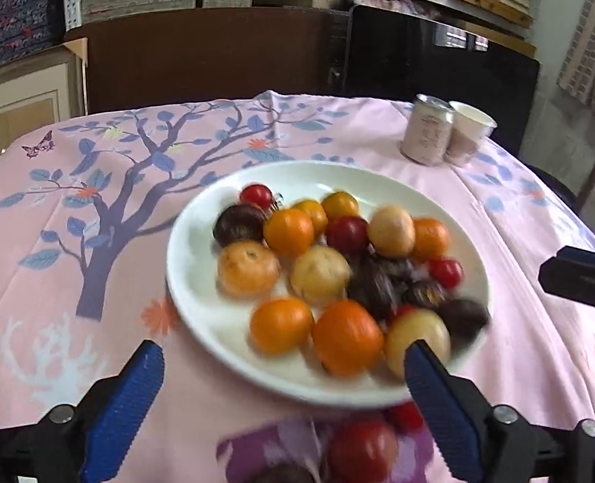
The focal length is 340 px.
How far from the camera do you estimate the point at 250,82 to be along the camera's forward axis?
104.6cm

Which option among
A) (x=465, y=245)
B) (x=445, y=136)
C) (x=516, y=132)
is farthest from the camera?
(x=516, y=132)

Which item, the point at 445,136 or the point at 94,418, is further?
the point at 445,136

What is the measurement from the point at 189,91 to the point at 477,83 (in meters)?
1.092

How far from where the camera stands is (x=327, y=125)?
0.503m

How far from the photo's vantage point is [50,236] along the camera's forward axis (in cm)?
27.3

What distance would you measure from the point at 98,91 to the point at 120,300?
3.250 feet

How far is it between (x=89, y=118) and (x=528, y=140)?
1759mm

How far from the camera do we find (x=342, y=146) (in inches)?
18.11

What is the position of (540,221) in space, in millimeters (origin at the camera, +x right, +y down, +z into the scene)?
(328, -31, 374)

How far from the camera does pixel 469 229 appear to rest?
1.165ft

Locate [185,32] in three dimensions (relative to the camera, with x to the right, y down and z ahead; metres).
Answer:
(-0.346, -0.668, 0.892)

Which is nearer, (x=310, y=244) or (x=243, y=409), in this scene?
(x=243, y=409)

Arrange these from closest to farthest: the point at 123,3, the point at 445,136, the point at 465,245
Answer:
the point at 465,245 → the point at 445,136 → the point at 123,3

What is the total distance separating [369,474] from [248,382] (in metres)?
0.096

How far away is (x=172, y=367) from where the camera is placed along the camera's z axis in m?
0.203

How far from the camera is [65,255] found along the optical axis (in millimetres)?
259

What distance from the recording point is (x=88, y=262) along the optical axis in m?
0.258

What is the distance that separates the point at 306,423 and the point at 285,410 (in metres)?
0.015

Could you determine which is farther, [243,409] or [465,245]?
[465,245]

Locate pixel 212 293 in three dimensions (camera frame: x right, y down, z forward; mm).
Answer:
(-62, 37, 240)

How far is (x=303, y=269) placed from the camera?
0.233 m

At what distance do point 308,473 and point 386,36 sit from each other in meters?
1.181
